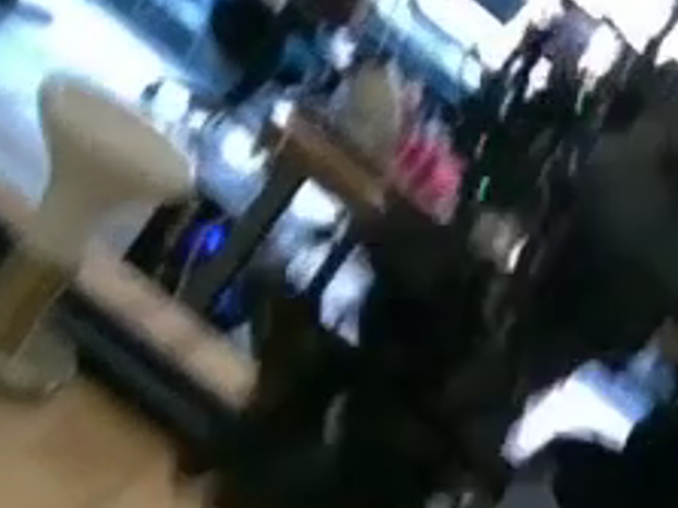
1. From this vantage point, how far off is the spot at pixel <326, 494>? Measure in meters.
About 0.38 metres
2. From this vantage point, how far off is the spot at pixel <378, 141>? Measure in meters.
About 2.10 metres
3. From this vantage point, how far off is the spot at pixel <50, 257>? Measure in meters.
About 0.62 metres
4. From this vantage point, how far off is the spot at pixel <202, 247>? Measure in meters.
About 2.58 metres
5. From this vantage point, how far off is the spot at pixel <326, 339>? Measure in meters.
About 0.41 metres
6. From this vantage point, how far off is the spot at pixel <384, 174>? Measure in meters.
About 2.07 metres
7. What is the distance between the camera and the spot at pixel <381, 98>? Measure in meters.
About 2.09 metres
